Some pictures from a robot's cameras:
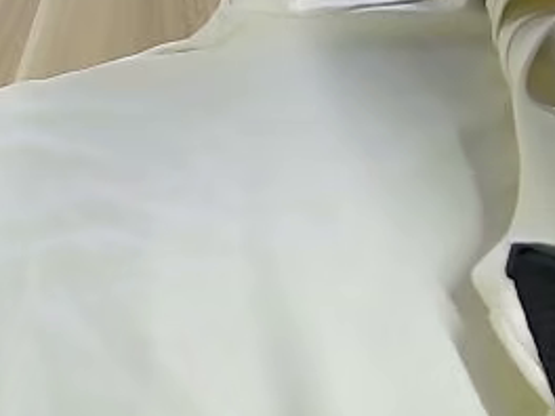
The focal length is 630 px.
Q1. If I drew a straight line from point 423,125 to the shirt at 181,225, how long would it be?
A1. 103 millimeters

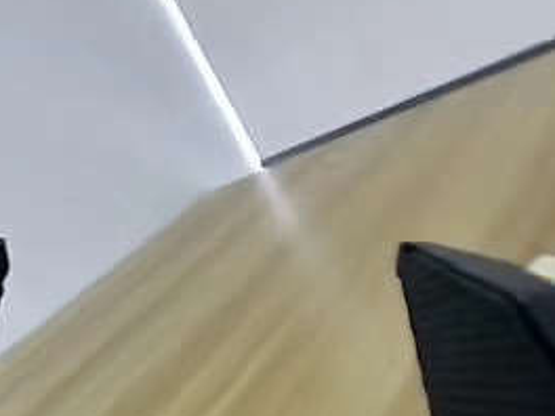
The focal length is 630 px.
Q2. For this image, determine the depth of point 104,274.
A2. 820 millimeters

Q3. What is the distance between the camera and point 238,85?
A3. 984 millimeters

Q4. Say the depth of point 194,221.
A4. 919 millimeters

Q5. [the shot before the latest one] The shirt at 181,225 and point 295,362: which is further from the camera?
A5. the shirt at 181,225

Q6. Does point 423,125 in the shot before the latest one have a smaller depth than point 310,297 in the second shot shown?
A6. yes

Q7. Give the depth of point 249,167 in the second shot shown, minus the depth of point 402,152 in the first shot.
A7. 769 millimeters

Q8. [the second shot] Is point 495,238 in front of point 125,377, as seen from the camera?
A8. yes

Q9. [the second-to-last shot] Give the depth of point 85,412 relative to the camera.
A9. 193 millimeters

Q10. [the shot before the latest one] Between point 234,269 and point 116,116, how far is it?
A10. 121 millimeters

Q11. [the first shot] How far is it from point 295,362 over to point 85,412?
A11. 67 millimeters

